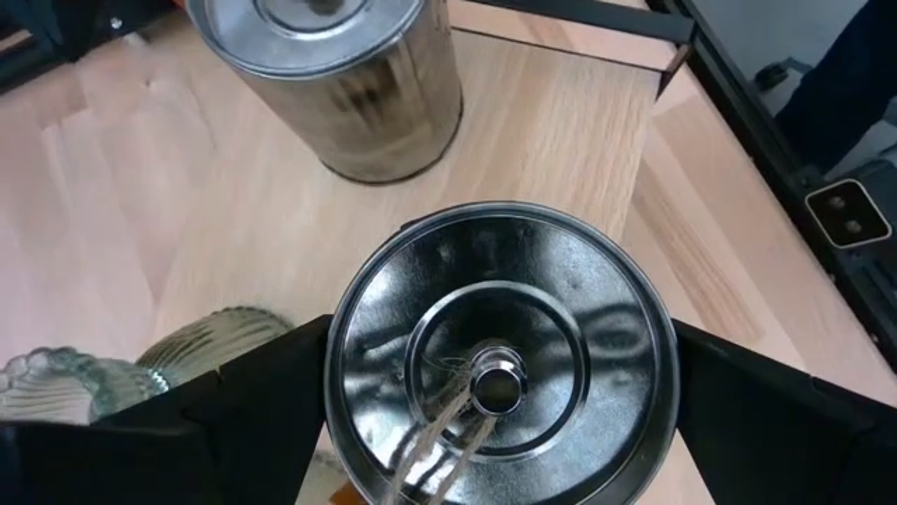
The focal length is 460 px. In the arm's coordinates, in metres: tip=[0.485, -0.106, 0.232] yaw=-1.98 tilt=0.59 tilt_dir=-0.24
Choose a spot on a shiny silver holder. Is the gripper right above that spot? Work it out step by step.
Shiny silver holder: pixel (499, 357)
Going straight down, the gripper lands at: (494, 336)
Gap right in the image ≈ 0.001 m
Gap up in the image ≈ -0.005 m
Image right, in the arm's axes = (cos(yaw), sin(yaw)) = (cos(-1.98), sin(-1.98)) = (-0.398, -0.917)
Image up, in the arm's axes = (-sin(yaw), cos(yaw)) = (0.917, -0.398)
Move = gap right · image right + gap up · image up = 0.001 · (-0.398, -0.917) + (-0.005) · (0.917, -0.398) = (-0.005, 0.001) m
Goal = tip + move = (0.485, -0.106) + (-0.005, 0.001) = (0.480, -0.105) m
Length of the move = √((-0.005)² + 0.001²) = 0.005 m
Lined up (within 0.02 m)? 0.005 < 0.02, so yes
